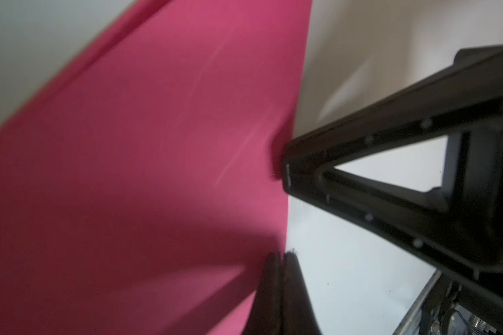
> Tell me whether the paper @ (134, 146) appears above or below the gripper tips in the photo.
above
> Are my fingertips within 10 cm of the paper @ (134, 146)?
yes
